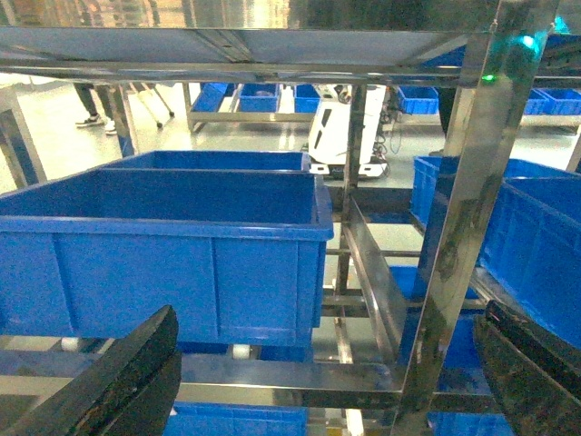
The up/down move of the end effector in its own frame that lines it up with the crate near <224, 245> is 164 millimetres down.
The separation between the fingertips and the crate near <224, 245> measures 338 millimetres.
